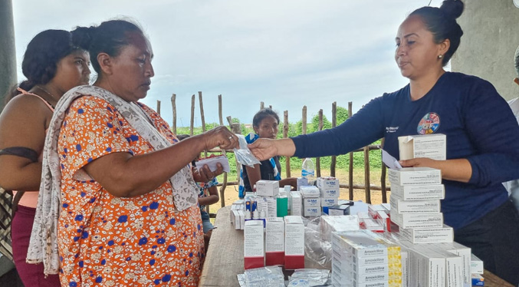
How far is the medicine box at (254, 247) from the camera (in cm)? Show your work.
Edges: (253, 220), (254, 268)
Physical span ≈ 22.0 cm
Span in pixels = √((254 − 253)² + (268 − 220)²) = 48 px
Focal length ≈ 320 px
Distance = focal length × physical span ÷ span in pixels = 320 × 22.0 ÷ 48 = 146.7 cm
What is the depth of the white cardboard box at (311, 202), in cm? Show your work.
Edges: (302, 202), (320, 202)
Physical span ≈ 13.8 cm
Span in pixels = 320 − 302 = 18 px
Distance = focal length × physical span ÷ span in pixels = 320 × 13.8 ÷ 18 = 245.3 cm
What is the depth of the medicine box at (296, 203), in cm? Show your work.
Edges: (296, 191), (296, 215)
Physical span ≈ 17.7 cm
Span in pixels = 215 − 191 = 24 px
Distance = focal length × physical span ÷ span in pixels = 320 × 17.7 ÷ 24 = 236.0 cm
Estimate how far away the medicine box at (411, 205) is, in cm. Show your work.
Edges: (389, 203), (440, 208)
Physical span ≈ 19.3 cm
Span in pixels = √((440 − 389)² + (208 − 203)²) = 51 px
Distance = focal length × physical span ÷ span in pixels = 320 × 19.3 ÷ 51 = 121.1 cm
